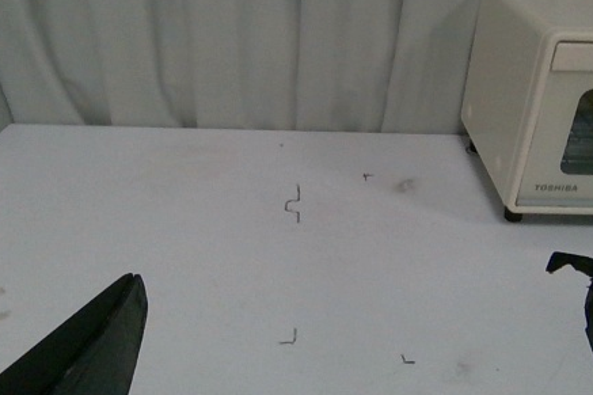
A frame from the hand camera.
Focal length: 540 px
sideways offset the cream-white oven vs gripper
right by 22.0cm
How deep is the cream-white oven relative to the fingertips, in the gripper's pointing direction?
~33.8cm
